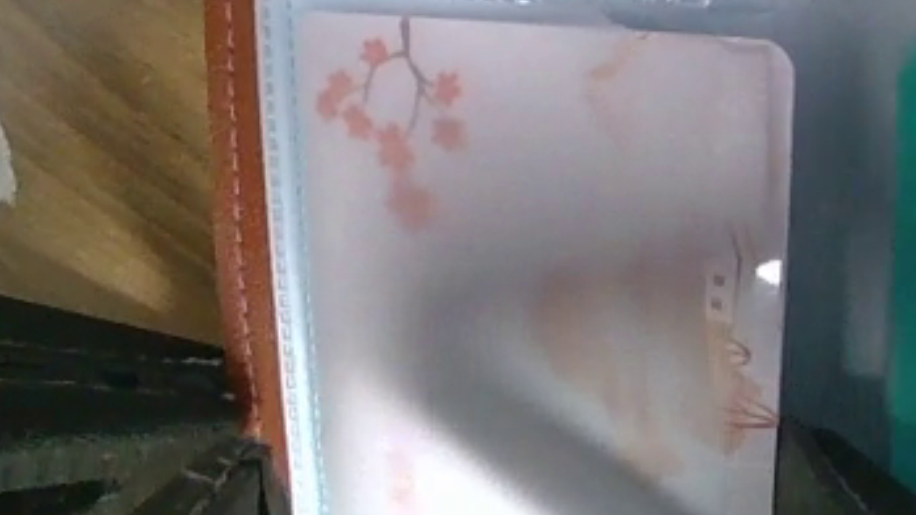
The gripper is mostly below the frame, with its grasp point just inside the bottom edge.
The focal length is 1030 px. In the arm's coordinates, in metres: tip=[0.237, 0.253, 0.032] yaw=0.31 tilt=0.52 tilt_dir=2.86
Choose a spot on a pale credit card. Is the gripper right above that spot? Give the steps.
Pale credit card: pixel (531, 345)
Where the gripper would land: (564, 450)
Error right in the picture ≈ -0.003 m
Error up in the picture ≈ 0.010 m
Picture right, in the arm's axes = (cos(yaw), sin(yaw)) = (cos(0.31), sin(0.31)) = (0.952, 0.305)
Picture up, in the arm's axes = (-sin(yaw), cos(yaw)) = (-0.305, 0.952)
Move = error right · picture right + error up · picture up = -0.003 · (0.952, 0.305) + 0.010 · (-0.305, 0.952) = (-0.006, 0.009) m
Target = tip + move = (0.237, 0.253) + (-0.006, 0.009) = (0.231, 0.262) m
Distance to move = √((-0.006)² + 0.009²) = 0.011 m
Lined up (within 0.02 m)? 0.011 < 0.02, so yes
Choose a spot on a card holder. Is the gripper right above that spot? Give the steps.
Card holder: pixel (741, 132)
Where the gripper would land: (564, 450)
Error right in the picture ≈ 0.017 m
Error up in the picture ≈ 0.034 m
Picture right, in the arm's axes = (cos(yaw), sin(yaw)) = (cos(0.31), sin(0.31)) = (0.952, 0.305)
Picture up, in the arm's axes = (-sin(yaw), cos(yaw)) = (-0.305, 0.952)
Move = error right · picture right + error up · picture up = 0.017 · (0.952, 0.305) + 0.034 · (-0.305, 0.952) = (0.006, 0.038) m
Target = tip + move = (0.237, 0.253) + (0.006, 0.038) = (0.243, 0.291) m
Distance to move = √(0.006² + 0.038²) = 0.038 m
Lined up (within 0.02 m)? 0.038 ≥ 0.02, so no
